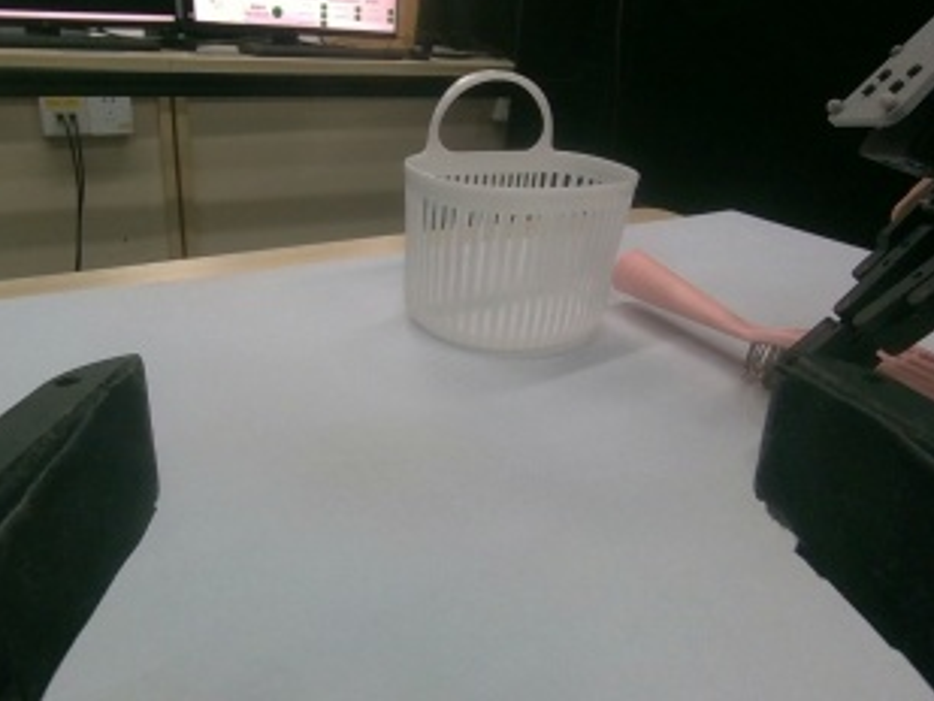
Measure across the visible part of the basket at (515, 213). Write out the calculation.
True span ≈ 11.9 cm
Opposite edges: (405, 189), (617, 241)
Span in the image = √((617 - 405)² + (241 - 189)²) = 218 px
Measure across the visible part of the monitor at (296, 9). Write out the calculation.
True span ≈ 59.3 cm
Opposite edges: (182, 9), (397, 9)
Span in the image = 397 - 182 = 215 px
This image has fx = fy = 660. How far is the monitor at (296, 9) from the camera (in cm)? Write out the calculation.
Distance = focal length · true span / span in the image = 660 · 59.3 / 215 = 182.0 cm
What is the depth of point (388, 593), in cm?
21.0
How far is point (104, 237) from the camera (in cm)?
141.3
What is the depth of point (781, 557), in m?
0.235
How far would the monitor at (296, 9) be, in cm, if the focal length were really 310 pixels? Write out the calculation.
Distance = focal length · true span / span in the image = 310 · 59.3 / 215 = 85.5 cm
